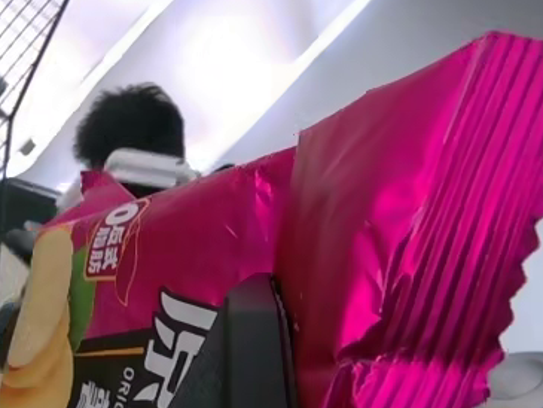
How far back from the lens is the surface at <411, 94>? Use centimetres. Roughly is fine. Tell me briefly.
From the viewpoint of this photo, the surface at <411, 94> is 8 centimetres away.
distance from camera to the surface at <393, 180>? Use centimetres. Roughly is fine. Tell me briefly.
The camera sees the surface at <393, 180> at a depth of 7 centimetres.
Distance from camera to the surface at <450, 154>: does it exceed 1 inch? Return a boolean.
true
